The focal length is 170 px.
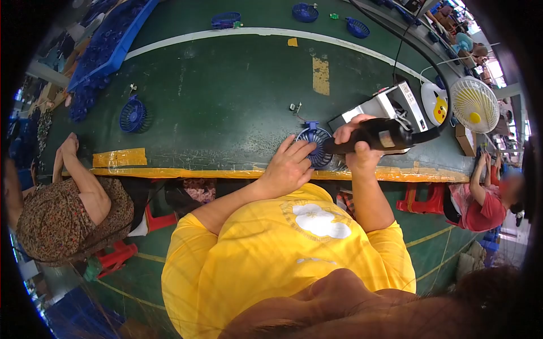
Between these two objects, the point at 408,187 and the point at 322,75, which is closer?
the point at 322,75

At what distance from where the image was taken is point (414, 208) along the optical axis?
95.5 centimetres

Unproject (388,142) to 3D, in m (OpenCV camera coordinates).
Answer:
(0.141, -0.043, 0.168)

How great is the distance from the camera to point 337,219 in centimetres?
27.8

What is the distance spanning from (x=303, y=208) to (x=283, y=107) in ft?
0.768

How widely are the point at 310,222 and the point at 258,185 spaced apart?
0.136 metres

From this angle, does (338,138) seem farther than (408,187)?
No

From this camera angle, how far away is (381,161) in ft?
1.314

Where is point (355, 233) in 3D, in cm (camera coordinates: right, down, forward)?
(14.3, 9.2, 25.6)

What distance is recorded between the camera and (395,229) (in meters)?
0.299

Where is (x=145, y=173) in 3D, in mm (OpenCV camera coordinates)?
(-314, -14, 356)

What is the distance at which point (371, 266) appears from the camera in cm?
20.5

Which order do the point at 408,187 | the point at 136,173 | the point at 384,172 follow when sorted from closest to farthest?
the point at 136,173 → the point at 384,172 → the point at 408,187

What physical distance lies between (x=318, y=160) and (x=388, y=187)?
971 millimetres

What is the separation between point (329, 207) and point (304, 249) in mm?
100

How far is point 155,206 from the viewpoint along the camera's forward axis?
3.294 ft

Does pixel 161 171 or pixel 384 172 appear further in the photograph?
pixel 384 172

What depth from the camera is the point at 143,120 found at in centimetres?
34.3

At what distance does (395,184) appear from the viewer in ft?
3.315

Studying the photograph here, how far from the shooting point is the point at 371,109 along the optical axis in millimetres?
281

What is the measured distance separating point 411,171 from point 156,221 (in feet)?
3.359

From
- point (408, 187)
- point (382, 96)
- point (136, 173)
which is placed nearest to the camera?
point (382, 96)

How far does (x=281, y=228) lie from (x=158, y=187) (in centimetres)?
105.4
